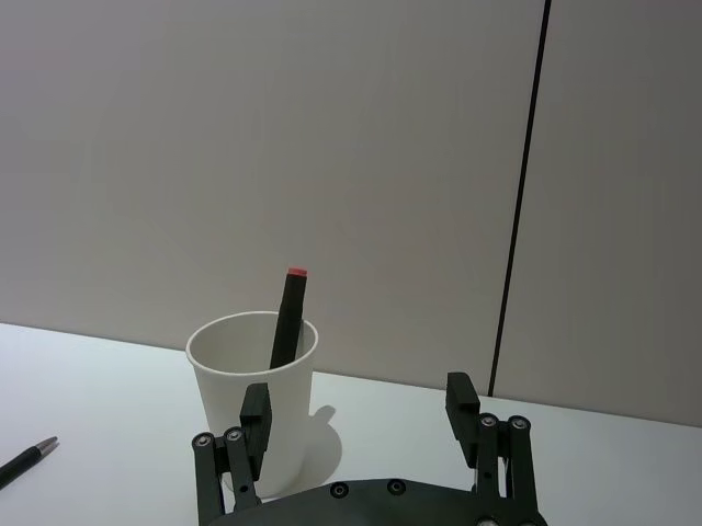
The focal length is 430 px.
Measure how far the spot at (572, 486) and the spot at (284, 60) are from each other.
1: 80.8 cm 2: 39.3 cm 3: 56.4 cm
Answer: 2
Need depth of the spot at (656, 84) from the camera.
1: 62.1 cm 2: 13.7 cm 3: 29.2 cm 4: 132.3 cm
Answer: 3
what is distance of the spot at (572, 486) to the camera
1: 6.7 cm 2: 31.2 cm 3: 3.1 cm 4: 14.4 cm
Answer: 2
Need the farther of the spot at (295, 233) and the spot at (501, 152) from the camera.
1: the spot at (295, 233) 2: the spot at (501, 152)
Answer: 1
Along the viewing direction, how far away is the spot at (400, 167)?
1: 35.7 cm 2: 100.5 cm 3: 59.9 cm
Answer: 1
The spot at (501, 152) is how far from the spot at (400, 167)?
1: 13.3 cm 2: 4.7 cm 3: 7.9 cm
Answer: 3
